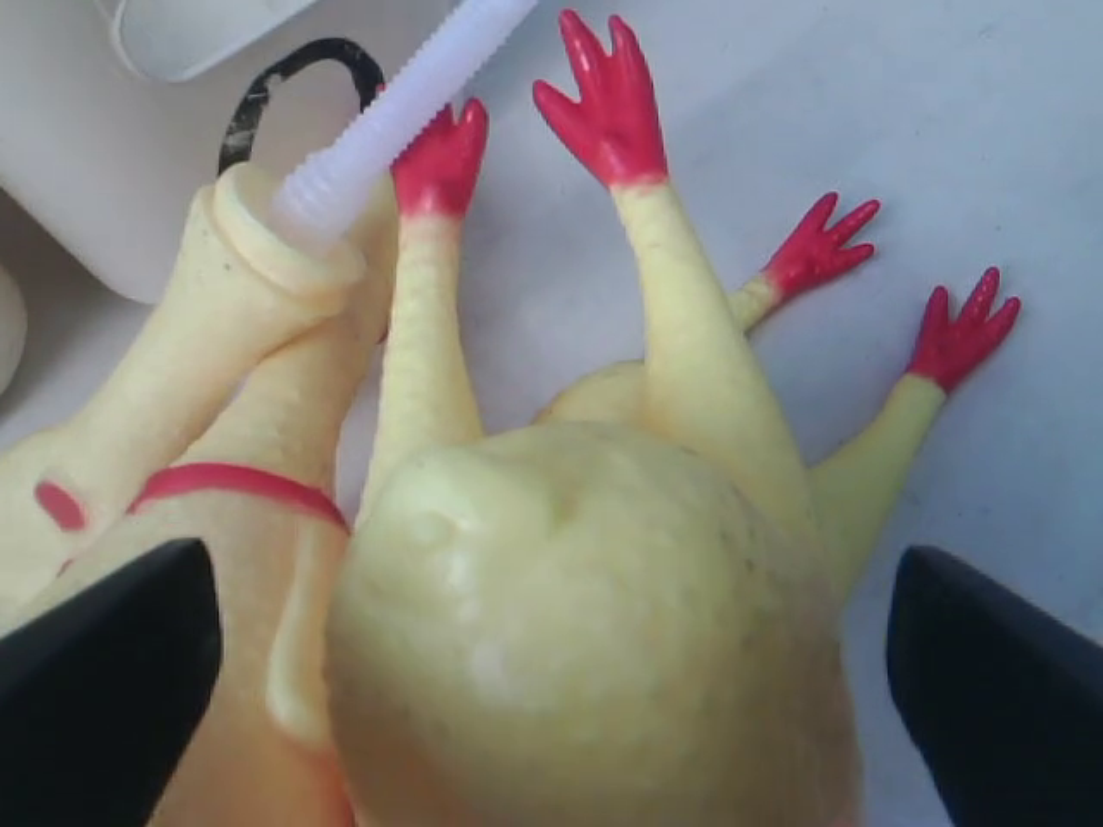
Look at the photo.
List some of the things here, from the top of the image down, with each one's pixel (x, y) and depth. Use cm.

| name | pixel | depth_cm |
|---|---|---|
| white plastic container | [119, 111] | 21.9 |
| black ring | [242, 130] | 24.8 |
| white corrugated plastic tube | [330, 190] | 19.3 |
| yellow rubber chicken | [286, 338] | 20.3 |
| yellow rubber chicken | [623, 605] | 10.2 |

